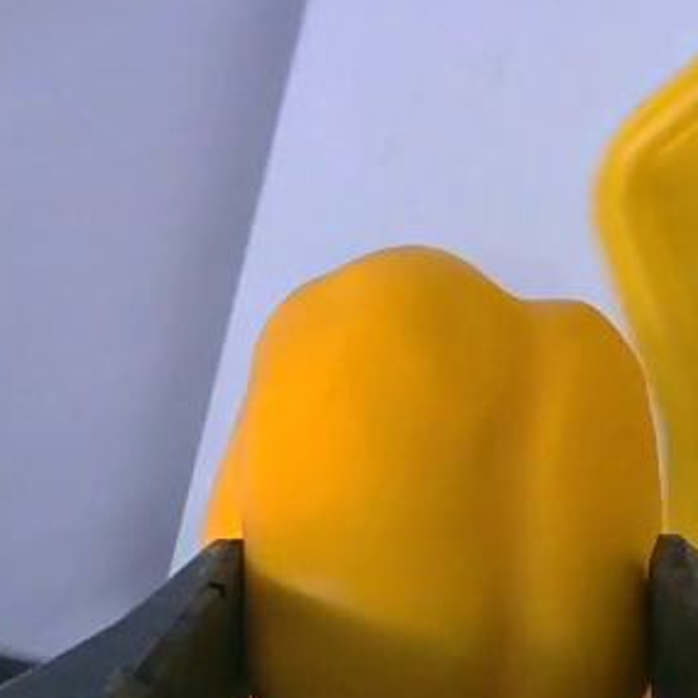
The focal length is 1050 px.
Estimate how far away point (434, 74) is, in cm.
74.9
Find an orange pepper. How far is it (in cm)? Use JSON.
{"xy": [437, 471], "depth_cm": 12.5}
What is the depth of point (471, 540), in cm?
12.5
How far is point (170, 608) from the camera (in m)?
0.111
